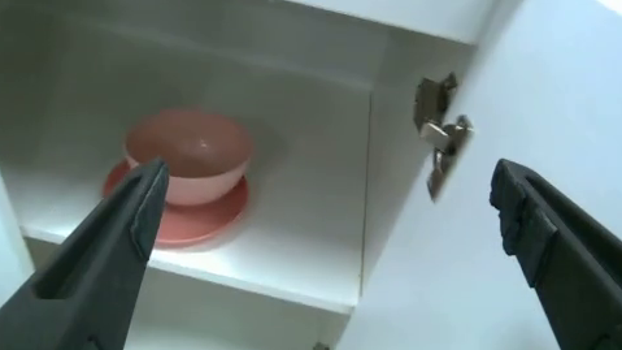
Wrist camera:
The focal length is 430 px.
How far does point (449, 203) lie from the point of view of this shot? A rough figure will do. Around 11 in.
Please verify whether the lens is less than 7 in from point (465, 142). No.
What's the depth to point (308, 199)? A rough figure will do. Around 21 in.
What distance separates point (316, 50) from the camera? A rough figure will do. Around 29 in.
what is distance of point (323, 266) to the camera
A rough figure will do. Around 18 in.
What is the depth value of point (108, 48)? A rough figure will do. Around 27 in.
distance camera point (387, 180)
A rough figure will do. Around 17 in.
